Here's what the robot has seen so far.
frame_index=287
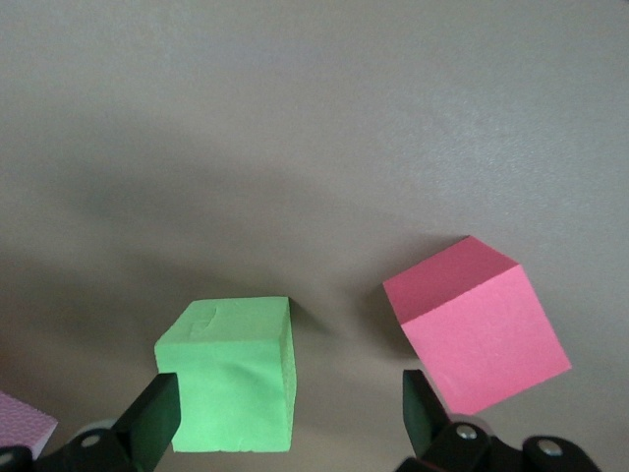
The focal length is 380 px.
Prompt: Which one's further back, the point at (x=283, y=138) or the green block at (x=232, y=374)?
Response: the point at (x=283, y=138)

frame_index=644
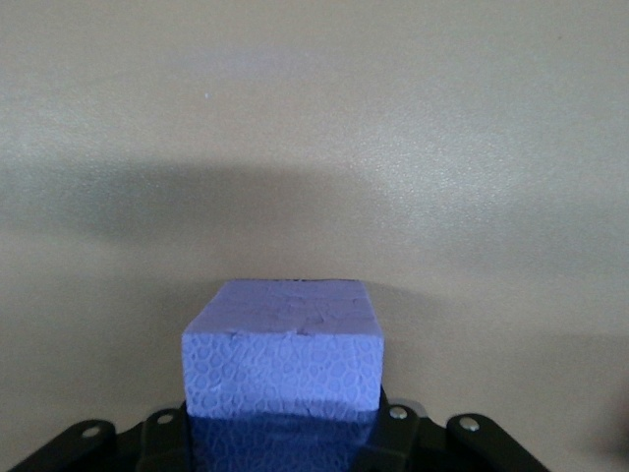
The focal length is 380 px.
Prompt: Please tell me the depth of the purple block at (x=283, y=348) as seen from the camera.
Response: 11.0 cm

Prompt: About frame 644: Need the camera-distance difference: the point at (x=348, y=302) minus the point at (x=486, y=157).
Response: -2.2 cm

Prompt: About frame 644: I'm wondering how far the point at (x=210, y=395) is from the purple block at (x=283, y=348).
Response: 2.7 cm

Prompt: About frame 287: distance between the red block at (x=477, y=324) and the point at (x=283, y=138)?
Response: 14.0 cm

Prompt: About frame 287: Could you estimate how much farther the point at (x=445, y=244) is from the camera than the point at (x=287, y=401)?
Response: 3.8 cm

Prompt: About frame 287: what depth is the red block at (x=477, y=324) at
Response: 17.3 cm

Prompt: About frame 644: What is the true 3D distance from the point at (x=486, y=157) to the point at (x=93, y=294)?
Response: 18.1 cm

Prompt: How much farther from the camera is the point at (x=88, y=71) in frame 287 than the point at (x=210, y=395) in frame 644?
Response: 9.6 cm

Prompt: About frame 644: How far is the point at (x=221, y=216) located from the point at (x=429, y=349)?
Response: 11.0 cm

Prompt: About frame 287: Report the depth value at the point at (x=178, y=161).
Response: 21.8 cm

